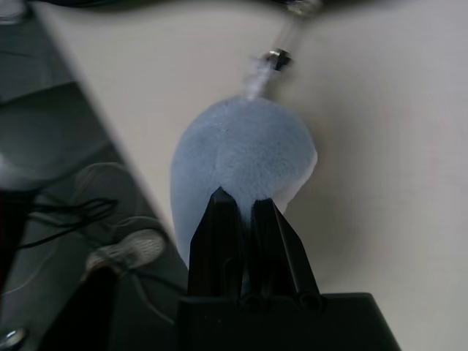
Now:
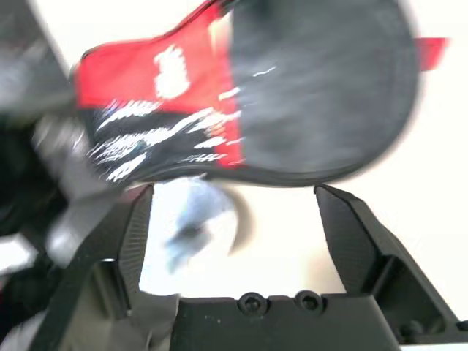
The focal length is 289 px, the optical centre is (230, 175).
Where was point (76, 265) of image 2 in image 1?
on the gripper
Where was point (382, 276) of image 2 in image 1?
on the gripper
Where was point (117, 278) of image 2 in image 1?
on the gripper
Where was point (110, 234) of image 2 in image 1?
on the gripper
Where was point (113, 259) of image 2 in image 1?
on the gripper
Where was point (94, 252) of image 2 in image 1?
on the gripper
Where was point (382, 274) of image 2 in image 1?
on the gripper
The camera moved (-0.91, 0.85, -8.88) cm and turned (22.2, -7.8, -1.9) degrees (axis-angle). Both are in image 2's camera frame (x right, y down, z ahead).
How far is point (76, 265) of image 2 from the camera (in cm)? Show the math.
Same point in image 1: it moves with the camera, so can't triangulate
Estimated depth: about 7.8 cm
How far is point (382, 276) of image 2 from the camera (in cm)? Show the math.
Same point in image 1: it moves with the camera, so can't triangulate
Estimated depth: about 8.8 cm
